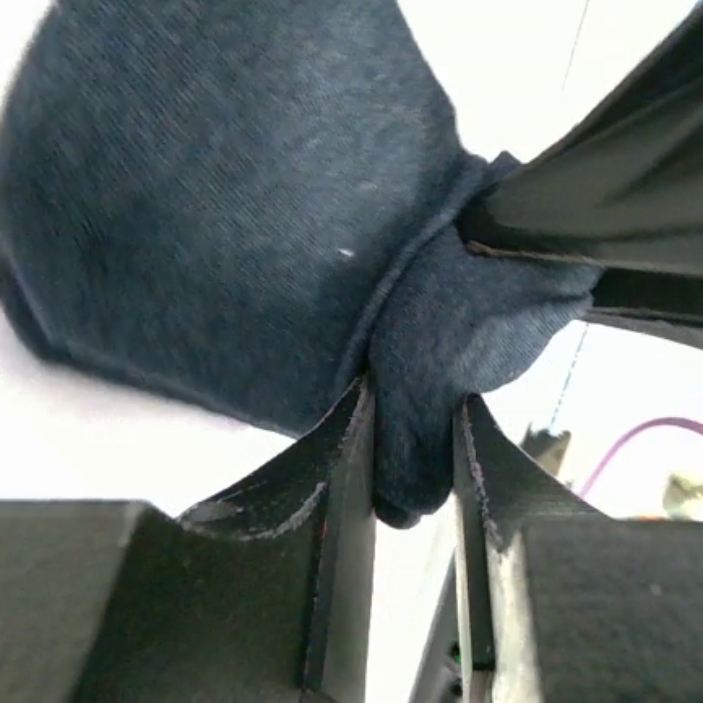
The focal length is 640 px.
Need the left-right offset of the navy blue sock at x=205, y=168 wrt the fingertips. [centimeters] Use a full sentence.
Measured sideways from the fingers, the position of the navy blue sock at x=205, y=168 is 3.4 cm left.
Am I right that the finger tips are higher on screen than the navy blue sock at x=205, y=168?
No.
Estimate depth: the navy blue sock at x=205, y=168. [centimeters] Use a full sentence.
From the viewpoint of this photo, the navy blue sock at x=205, y=168 is 10.5 cm away.
